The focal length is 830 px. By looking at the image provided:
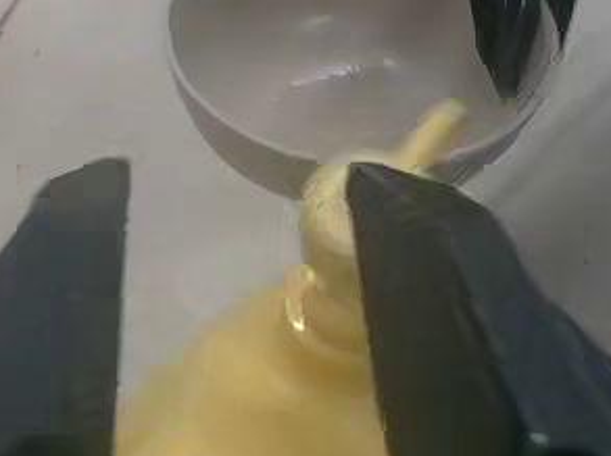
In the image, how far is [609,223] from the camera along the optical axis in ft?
1.393

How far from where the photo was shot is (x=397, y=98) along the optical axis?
0.297 meters

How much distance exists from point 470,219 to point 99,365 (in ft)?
0.120

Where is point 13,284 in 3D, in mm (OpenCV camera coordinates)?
(-24, 5, 68)

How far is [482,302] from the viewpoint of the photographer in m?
0.070

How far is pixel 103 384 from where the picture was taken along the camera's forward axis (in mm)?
64

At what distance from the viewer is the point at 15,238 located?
0.072m

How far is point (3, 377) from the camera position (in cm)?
6.0

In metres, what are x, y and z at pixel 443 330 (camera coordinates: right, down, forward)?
(0.011, 0.008, 0.073)

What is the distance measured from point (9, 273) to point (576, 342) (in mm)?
46

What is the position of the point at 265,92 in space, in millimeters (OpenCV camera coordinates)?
(-14, -48, 290)

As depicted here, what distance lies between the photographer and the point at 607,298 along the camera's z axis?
0.400 m

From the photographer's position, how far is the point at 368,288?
95 mm

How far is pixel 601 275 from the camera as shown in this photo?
1.336 ft
